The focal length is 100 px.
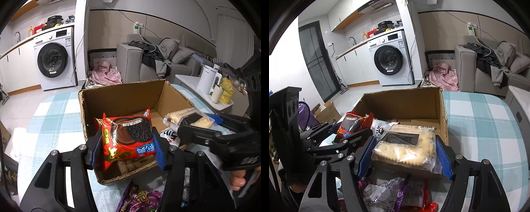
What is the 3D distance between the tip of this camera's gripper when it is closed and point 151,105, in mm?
208

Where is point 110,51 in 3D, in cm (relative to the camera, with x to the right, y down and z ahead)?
(-37.2, -105.8, 186.4)

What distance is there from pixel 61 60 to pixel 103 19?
1.106 metres

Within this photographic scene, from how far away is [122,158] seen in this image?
9.3cm

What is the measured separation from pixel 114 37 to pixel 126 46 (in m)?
0.520

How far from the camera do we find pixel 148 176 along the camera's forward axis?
0.179m

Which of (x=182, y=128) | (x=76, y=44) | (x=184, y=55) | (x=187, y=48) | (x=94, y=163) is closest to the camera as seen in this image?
(x=94, y=163)

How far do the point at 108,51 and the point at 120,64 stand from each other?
0.493 m

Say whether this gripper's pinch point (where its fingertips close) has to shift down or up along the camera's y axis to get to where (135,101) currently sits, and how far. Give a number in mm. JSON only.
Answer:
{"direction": "up", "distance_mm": 37}

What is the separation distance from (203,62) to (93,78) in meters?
2.578

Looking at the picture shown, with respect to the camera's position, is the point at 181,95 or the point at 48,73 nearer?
the point at 181,95

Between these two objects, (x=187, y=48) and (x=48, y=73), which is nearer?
(x=48, y=73)

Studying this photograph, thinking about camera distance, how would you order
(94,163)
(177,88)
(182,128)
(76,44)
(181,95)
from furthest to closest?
(76,44) > (177,88) > (181,95) > (182,128) > (94,163)

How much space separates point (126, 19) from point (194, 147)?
7.174 feet

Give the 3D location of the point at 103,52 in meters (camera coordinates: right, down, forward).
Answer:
(-0.506, -1.023, 1.852)

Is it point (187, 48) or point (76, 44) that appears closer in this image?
point (76, 44)

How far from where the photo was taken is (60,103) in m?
0.354

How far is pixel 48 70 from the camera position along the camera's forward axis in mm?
1181

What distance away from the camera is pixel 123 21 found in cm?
150.1

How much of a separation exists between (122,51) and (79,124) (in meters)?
1.516

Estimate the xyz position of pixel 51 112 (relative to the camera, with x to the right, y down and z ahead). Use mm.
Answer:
(-298, 38, 307)

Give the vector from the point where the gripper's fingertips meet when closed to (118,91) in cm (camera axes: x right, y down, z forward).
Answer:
(-2.4, -6.3, 11.8)

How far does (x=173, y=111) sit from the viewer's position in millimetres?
264

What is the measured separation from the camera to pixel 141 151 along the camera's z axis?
0.316 feet

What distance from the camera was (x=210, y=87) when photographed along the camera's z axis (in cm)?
74.1

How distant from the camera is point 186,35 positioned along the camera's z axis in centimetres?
188.4

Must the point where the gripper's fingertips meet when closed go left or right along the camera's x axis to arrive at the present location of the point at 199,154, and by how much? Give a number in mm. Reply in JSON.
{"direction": "right", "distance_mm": 60}
